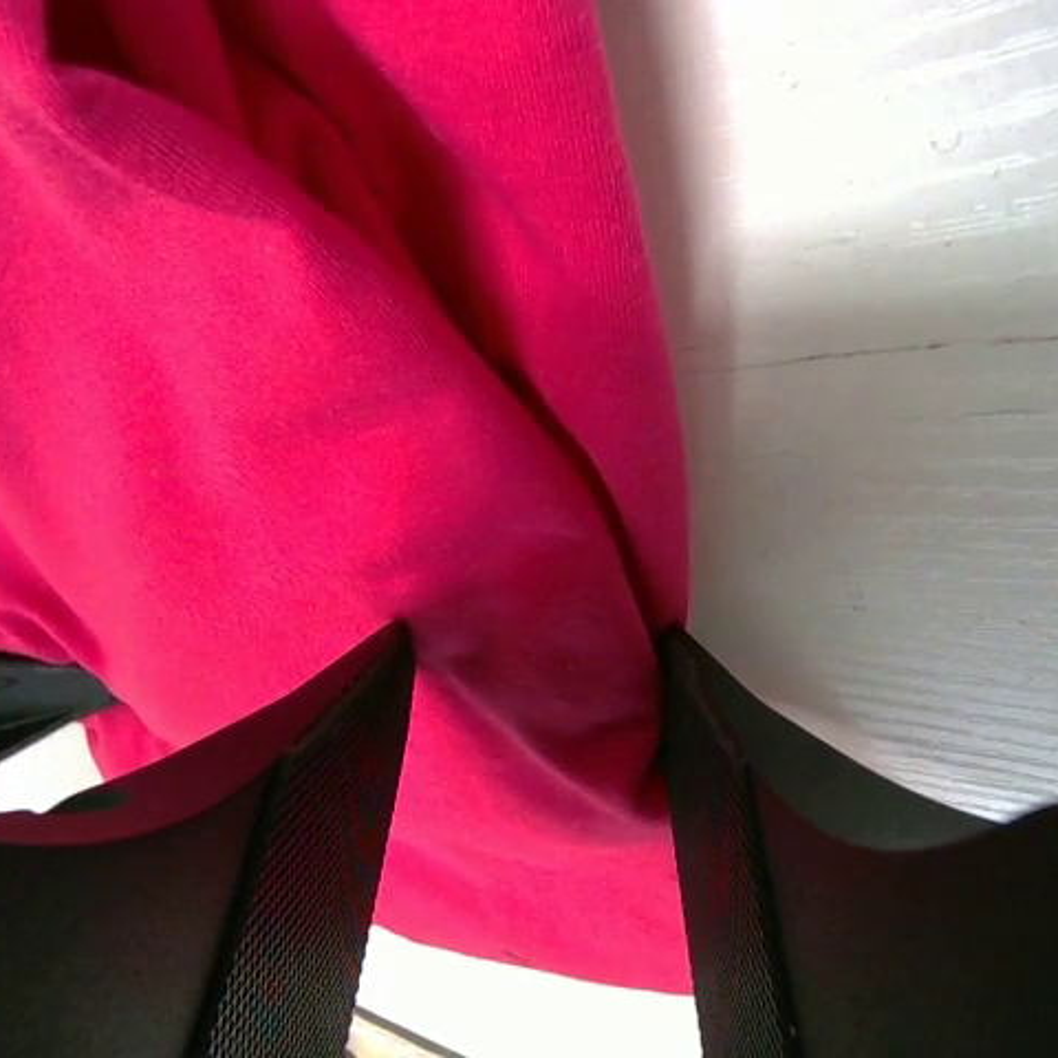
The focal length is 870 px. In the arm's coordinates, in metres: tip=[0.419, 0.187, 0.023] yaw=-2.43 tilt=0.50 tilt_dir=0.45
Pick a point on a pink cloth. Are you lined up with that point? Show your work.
Pink cloth: pixel (265, 342)
Going straight down, the gripper lands at: (535, 638)
Error right in the image ~ -0.036 m
Error up in the image ~ 0.053 m
Image right, in the arm's axes = (cos(yaw), sin(yaw)) = (cos(-2.43), sin(-2.43)) = (-0.757, -0.653)
Image up, in the arm's axes = (-sin(yaw), cos(yaw)) = (0.653, -0.757)
Move = error right * image right + error up * image up = -0.036 * (-0.757, -0.653) + 0.053 * (0.653, -0.757) = (0.062, -0.017) m
New position = tip + move = (0.419, 0.187) + (0.062, -0.017) = (0.481, 0.170) m
Length of the move = sqrt(0.062**2 + (-0.017)**2) = 0.064 m
Lined up (within 0.02 m)? 0.064 >= 0.02, so no
